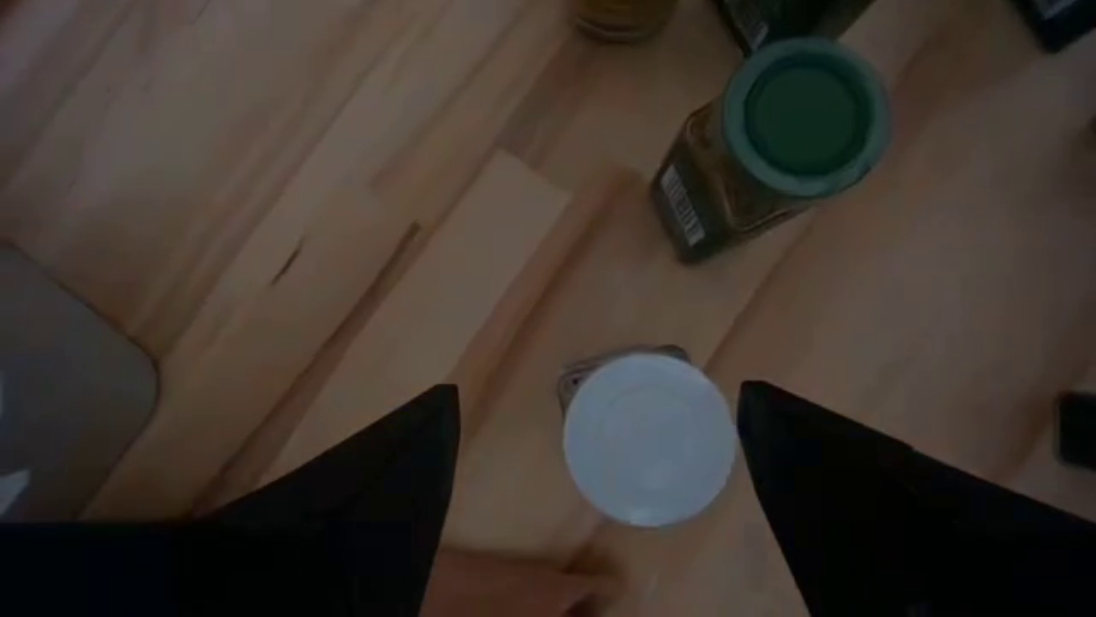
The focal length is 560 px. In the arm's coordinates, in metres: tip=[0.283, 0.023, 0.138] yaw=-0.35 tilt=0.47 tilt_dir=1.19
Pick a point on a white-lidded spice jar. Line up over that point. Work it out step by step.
White-lidded spice jar: pixel (648, 436)
Going straight down, the gripper lands at: (590, 402)
Error right in the image ~ 0.014 m
Error up in the image ~ -0.009 m
Image right, in the arm's axes = (cos(yaw), sin(yaw)) = (cos(-0.35), sin(-0.35)) = (0.939, -0.343)
Image up, in the arm's axes = (-sin(yaw), cos(yaw)) = (0.343, 0.939)
Move = error right * image right + error up * image up = 0.014 * (0.939, -0.343) + (-0.009) * (0.343, 0.939) = (0.010, -0.013) m
Goal = tip + move = (0.283, 0.023) + (0.010, -0.013) = (0.293, 0.010) m
Length of the move = sqrt(0.010**2 + (-0.013)**2) = 0.016 m
Lined up before the move (within 0.02 m)? 0.016 < 0.02, so yes
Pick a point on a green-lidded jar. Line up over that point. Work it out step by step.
Green-lidded jar: pixel (802, 112)
Going straight down, the gripper lands at: (590, 402)
Error right in the image ~ 0.058 m
Error up in the image ~ 0.078 m
Image right, in the arm's axes = (cos(yaw), sin(yaw)) = (cos(-0.35), sin(-0.35)) = (0.939, -0.343)
Image up, in the arm's axes = (-sin(yaw), cos(yaw)) = (0.343, 0.939)
Move = error right * image right + error up * image up = 0.058 * (0.939, -0.343) + 0.078 * (0.343, 0.939) = (0.081, 0.053) m
Goal = tip + move = (0.283, 0.023) + (0.081, 0.053) = (0.364, 0.076) m
Length of the move = sqrt(0.081**2 + 0.053**2) = 0.097 m
Lined up before the move (within 0.02 m)? 0.097 >= 0.02, so no
